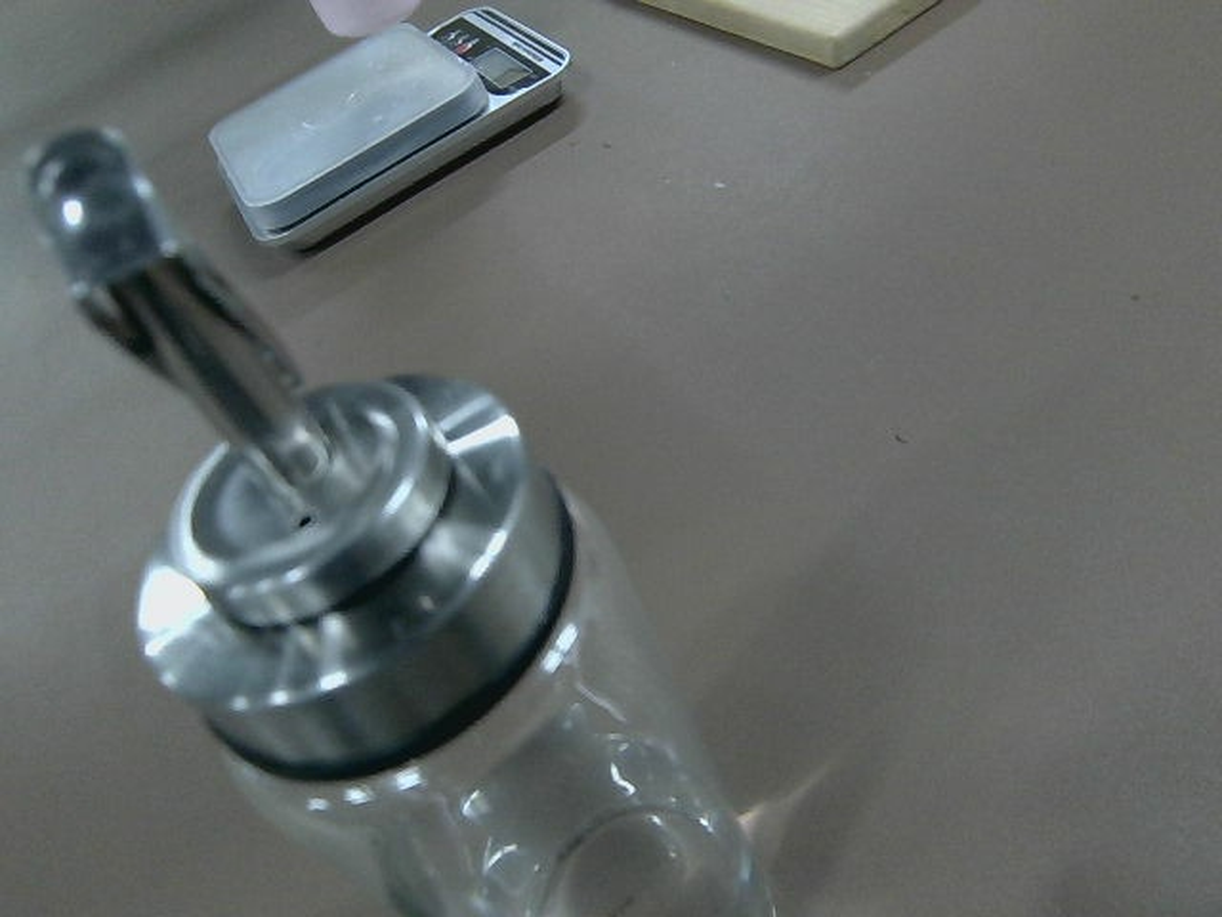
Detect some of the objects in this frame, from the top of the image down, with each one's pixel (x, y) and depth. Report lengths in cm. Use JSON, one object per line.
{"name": "digital kitchen scale", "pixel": [361, 127], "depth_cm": 48.0}
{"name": "glass oil dispenser bottle", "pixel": [413, 650], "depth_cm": 10.7}

